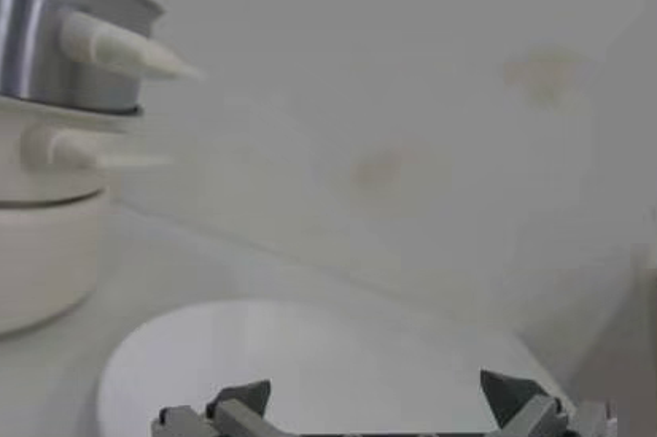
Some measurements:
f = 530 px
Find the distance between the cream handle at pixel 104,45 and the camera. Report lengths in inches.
Approx. 10.6 inches

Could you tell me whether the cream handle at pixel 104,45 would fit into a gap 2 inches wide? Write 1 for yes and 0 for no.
1

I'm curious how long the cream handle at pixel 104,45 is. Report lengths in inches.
Approx. 2.6 inches

